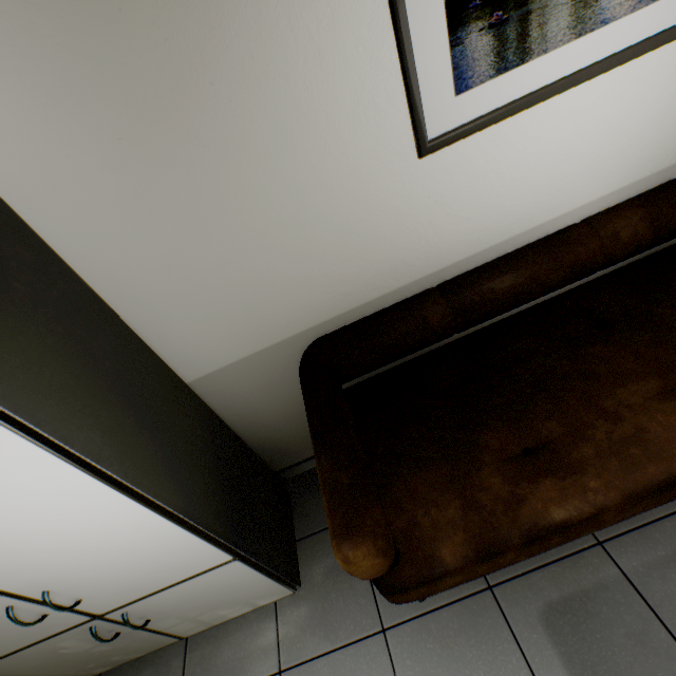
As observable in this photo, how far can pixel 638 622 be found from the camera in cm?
124

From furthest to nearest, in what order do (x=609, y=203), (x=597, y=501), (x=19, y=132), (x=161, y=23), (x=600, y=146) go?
(x=609, y=203) → (x=600, y=146) → (x=597, y=501) → (x=19, y=132) → (x=161, y=23)

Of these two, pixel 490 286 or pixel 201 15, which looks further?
pixel 490 286

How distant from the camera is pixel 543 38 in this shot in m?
1.09

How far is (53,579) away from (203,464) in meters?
0.54

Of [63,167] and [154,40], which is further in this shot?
[63,167]

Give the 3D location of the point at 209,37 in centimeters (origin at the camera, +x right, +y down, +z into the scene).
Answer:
(-35, -82, 92)

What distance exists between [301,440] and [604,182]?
196 cm

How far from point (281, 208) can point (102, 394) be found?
2.73 ft

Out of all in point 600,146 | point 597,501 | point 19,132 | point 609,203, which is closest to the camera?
point 19,132

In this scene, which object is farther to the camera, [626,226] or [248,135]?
[626,226]

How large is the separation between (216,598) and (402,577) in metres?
0.87

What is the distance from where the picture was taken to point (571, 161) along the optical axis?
1.37 m

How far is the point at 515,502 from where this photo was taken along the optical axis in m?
1.17

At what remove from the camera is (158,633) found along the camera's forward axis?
1.53 metres

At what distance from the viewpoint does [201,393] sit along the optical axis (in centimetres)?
164

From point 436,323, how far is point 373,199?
0.58 m

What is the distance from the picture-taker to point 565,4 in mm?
1050

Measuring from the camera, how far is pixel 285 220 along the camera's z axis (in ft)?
4.10

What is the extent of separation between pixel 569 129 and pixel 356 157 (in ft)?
2.77

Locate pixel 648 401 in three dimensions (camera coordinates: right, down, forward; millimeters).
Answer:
(1153, 238, 1257)

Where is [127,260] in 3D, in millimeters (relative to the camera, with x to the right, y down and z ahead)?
(-753, -277, 1208)

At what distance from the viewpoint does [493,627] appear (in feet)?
4.48
